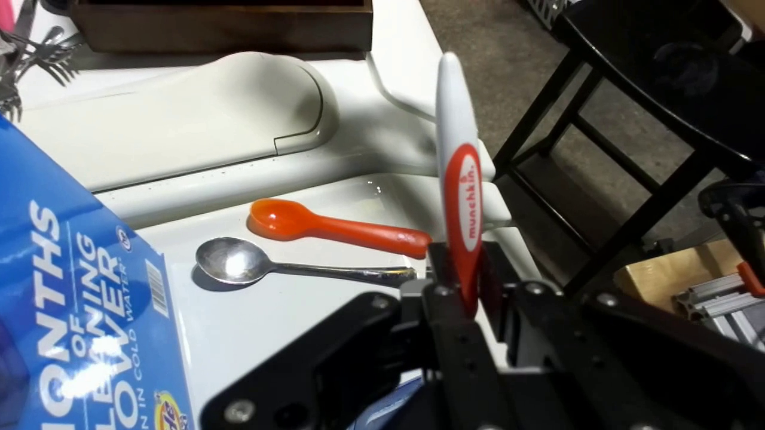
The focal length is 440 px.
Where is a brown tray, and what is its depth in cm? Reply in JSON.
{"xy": [290, 25], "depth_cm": 45.5}
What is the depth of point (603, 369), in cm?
8.7
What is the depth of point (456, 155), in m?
0.15
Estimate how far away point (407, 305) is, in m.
0.13
